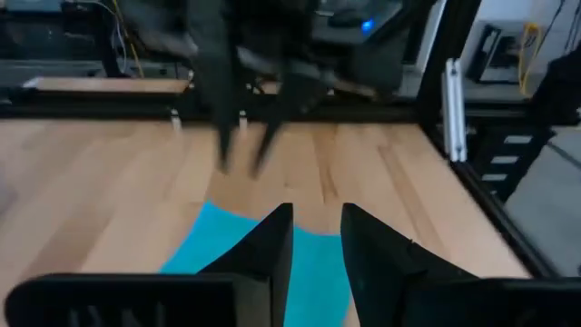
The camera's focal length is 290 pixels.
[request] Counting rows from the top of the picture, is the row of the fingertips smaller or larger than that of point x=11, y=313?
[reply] The row number is smaller for the fingertips.
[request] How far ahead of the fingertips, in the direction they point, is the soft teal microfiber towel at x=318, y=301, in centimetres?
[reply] 9.9cm from the fingertips.
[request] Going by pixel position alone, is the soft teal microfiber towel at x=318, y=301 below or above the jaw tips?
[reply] In the 2D image, the soft teal microfiber towel at x=318, y=301 is below the jaw tips.
